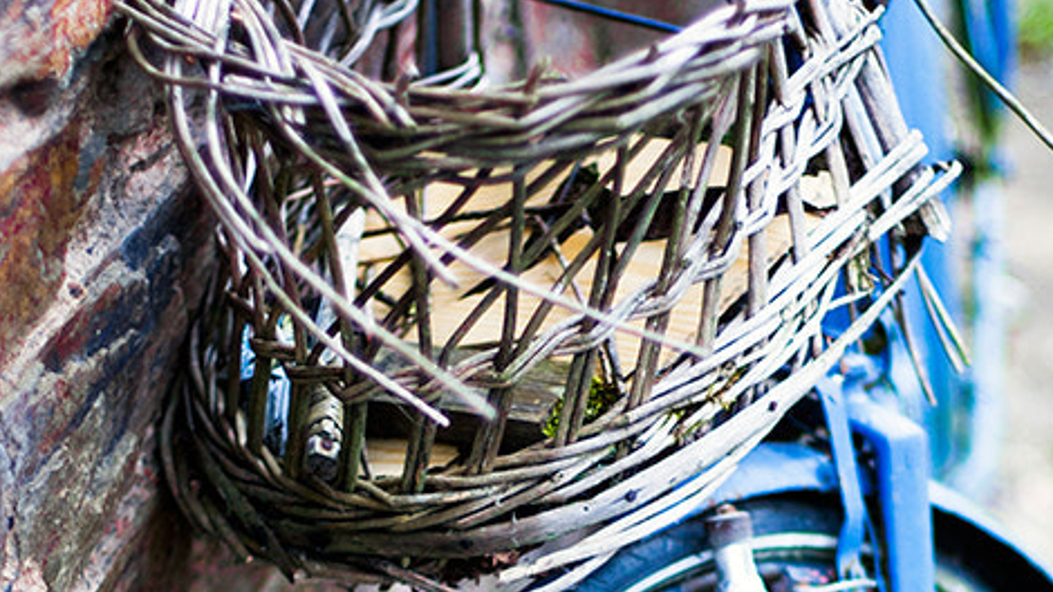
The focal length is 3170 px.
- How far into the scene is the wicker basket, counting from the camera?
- 118.8 centimeters, roughly.
